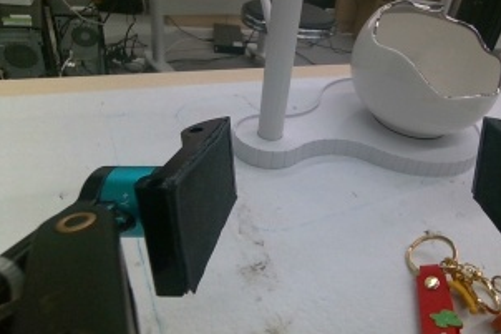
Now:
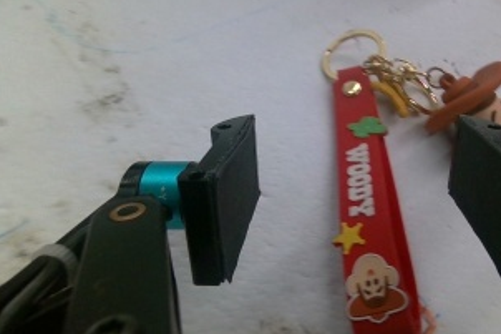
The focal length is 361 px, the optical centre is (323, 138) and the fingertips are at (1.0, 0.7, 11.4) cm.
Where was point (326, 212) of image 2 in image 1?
out of view
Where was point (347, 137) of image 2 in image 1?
[430, 325]
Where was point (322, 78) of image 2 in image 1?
[406, 269]
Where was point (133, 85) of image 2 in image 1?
[272, 257]
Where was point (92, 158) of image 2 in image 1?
[246, 312]
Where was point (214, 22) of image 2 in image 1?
[327, 212]
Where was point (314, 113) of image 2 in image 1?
[401, 299]
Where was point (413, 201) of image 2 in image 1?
out of view
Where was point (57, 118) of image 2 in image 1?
[224, 277]
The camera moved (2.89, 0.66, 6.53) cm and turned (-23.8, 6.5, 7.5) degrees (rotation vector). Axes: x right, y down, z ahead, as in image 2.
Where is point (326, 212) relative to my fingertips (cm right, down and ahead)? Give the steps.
In image 1: out of view, so can't triangulate
Depth ≈ 13.0 cm
Right of the camera = (x - centre x) * depth / focal length = (326 - 323) * 13.0 / 361 = 0.1 cm
Down from the camera = (y - centre y) * depth / focal length = (212 - 138) * 13.0 / 361 = 2.7 cm
From the fingertips = (right, down, depth) - fingertips = (0.1, 2.7, 13.0) - (1.0, 0.7, 11.4) = (-0.9, 2.0, 1.6) cm
Between the fingers? no
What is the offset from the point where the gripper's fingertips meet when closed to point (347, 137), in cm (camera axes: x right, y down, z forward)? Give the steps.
In image 1: (430, 325)
Lens distortion: small
Without the rotation = (430, 325) rotated by (23.8, -6.5, -7.5) degrees = (389, 148)
Parallax in x = 389 - 347 = 42 px
Pixels from centre = 389 - 323 = 66 px
Depth = (focal length * move right - pixels from centre * move ahead) / parallax = (361 * 2.89 - 66 * 6.53) / 42 = (1043.29 - 430.98) / 42 = 612.31 / 42 = 14.6 cm
Right of the camera = (x - centre x) * depth / focal length = (347 - 323) * 14.6 / 361 = 1.0 cm
Down from the camera = (y - centre y) * depth / focal length = (137 - 138) * 14.6 / 361 = 0.0 cm
From the fingertips = (right, down, depth) - fingertips = (1.0, 0.0, 14.6) - (1.0, 0.7, 11.4) = (0.0, -0.7, 3.2) cm
Between the fingers? no
